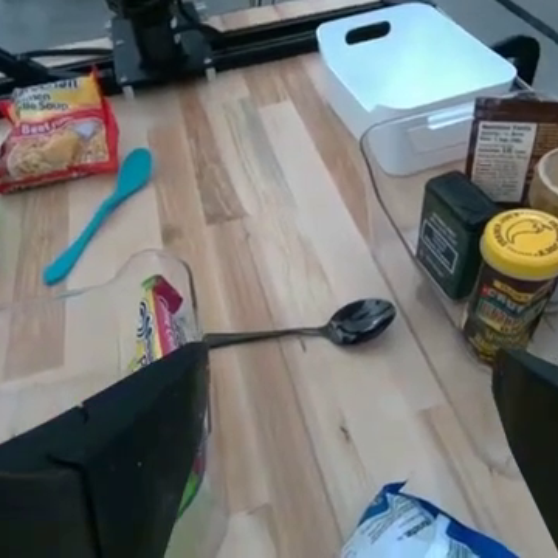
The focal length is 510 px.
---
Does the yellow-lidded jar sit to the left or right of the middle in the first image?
Right.
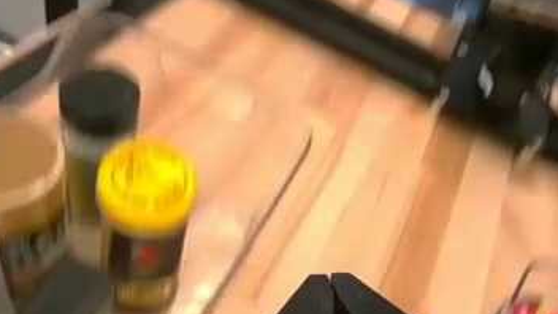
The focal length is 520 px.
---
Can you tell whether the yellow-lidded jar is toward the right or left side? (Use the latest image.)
Left.
